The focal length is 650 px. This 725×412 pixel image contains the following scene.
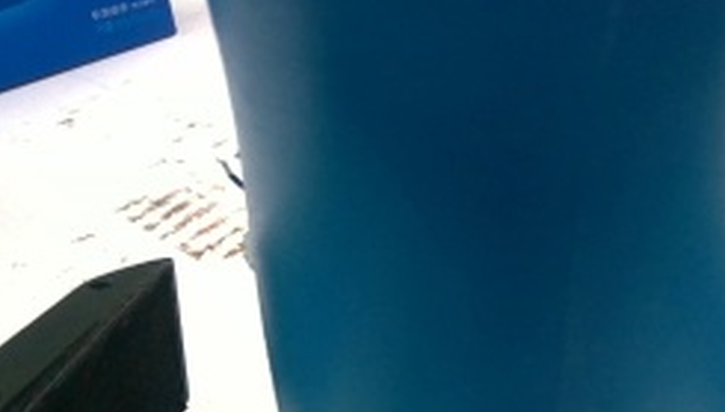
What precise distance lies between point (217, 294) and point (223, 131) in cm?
13.6

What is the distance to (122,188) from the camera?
0.973 feet

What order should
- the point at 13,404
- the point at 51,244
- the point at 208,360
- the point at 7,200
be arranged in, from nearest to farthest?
the point at 13,404, the point at 208,360, the point at 51,244, the point at 7,200

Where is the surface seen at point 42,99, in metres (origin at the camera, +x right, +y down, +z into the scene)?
(-0.191, -0.063, 0.406)

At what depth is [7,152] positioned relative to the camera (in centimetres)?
34.3

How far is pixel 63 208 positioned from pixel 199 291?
0.098 m

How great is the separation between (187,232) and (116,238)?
0.029 meters

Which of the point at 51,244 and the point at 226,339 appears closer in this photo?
the point at 226,339

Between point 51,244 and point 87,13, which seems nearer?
point 51,244

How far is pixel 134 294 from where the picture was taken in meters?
0.083

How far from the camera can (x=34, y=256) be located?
25.6 cm

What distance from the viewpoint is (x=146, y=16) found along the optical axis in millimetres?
474

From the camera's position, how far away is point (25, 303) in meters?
0.230

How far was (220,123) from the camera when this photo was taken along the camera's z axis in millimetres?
350

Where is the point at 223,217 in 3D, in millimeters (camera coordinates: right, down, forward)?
(-56, 5, 266)

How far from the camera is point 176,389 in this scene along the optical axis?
93mm

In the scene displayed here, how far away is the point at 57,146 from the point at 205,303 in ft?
0.569
